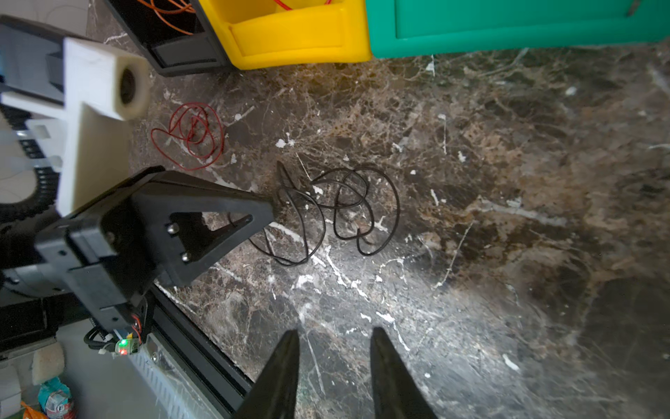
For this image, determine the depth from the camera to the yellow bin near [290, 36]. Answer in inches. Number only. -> 6.1
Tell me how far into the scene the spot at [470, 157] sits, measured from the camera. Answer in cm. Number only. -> 14.2
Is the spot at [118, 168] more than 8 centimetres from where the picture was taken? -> yes
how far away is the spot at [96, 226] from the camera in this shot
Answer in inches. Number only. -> 4.5
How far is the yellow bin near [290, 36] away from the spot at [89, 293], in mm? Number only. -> 182
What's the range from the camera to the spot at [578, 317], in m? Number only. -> 0.121
